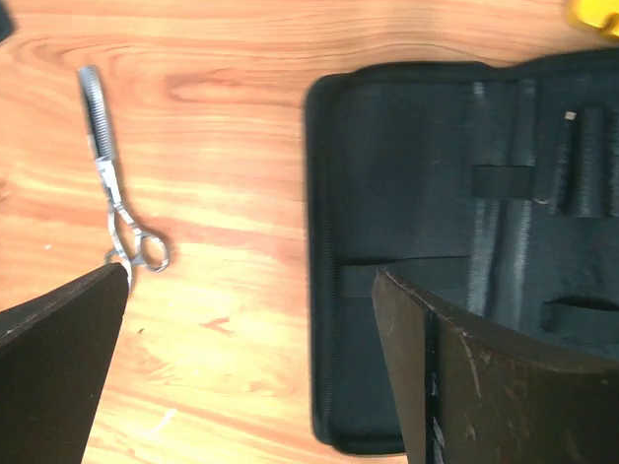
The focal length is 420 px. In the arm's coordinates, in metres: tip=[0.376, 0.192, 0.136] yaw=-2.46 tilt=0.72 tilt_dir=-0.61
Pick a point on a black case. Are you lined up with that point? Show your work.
Black case: pixel (497, 180)
Going straight down, the gripper lands at: (303, 218)
Error right in the picture ≈ 0.105 m
Error up in the picture ≈ 0.025 m
Picture right, in the arm's axes = (cos(yaw), sin(yaw)) = (cos(-2.46), sin(-2.46)) = (-0.777, -0.630)
Picture up, in the arm's axes = (-sin(yaw), cos(yaw)) = (0.630, -0.777)
Move = error right × picture right + error up × picture up = 0.105 × (-0.777, -0.630) + 0.025 × (0.630, -0.777) = (-0.066, -0.086) m
New position = tip + move = (0.376, 0.192) + (-0.066, -0.086) = (0.310, 0.106) m
Distance to move = √((-0.066)² + (-0.086)²) = 0.108 m
Lined up (within 0.02 m)? 0.108 ≥ 0.02, so no
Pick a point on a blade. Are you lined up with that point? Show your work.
Blade: pixel (87, 74)
Going straight down, the gripper lands at: (303, 218)
Error right in the picture ≈ -0.145 m
Error up in the picture ≈ 0.093 m
Picture right, in the arm's axes = (cos(yaw), sin(yaw)) = (cos(-2.46), sin(-2.46)) = (-0.777, -0.630)
Picture up, in the arm's axes = (-sin(yaw), cos(yaw)) = (0.630, -0.777)
Move = error right × picture right + error up × picture up = -0.145 × (-0.777, -0.630) + 0.093 × (0.630, -0.777) = (0.171, 0.019) m
New position = tip + move = (0.376, 0.192) + (0.171, 0.019) = (0.547, 0.211) m
Distance to move = √(0.171² + 0.019²) = 0.172 m
Lined up (within 0.02 m)? 0.172 ≥ 0.02, so no
